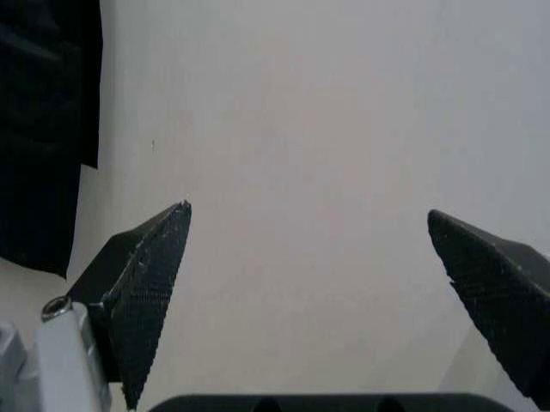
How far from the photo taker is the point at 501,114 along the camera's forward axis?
45.4cm

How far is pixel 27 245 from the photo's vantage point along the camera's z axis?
0.35 meters

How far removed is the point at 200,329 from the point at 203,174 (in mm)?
190

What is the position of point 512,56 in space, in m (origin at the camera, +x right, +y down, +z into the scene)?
(0.382, -0.179, 0.435)

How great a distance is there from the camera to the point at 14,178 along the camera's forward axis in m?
0.33

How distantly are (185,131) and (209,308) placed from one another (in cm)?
21.0

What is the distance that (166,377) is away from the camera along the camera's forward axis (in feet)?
1.50

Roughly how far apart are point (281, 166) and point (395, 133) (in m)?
0.18

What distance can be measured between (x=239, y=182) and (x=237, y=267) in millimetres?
102

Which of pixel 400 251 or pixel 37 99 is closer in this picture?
pixel 37 99

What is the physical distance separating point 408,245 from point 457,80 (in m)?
0.21

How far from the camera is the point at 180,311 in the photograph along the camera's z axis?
43.8 cm

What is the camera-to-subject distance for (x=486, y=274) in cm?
8.5

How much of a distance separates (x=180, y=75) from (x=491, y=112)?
0.49 meters

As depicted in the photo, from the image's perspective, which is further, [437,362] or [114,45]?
[437,362]

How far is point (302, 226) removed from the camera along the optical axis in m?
0.44

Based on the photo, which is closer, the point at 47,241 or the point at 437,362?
the point at 47,241

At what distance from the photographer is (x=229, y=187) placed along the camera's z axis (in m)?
0.41

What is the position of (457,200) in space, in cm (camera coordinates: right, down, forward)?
(32.1, -0.9, 47.5)

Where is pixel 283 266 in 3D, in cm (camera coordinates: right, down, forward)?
(1.9, 7.2, 45.0)

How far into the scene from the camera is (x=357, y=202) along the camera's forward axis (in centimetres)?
44.7
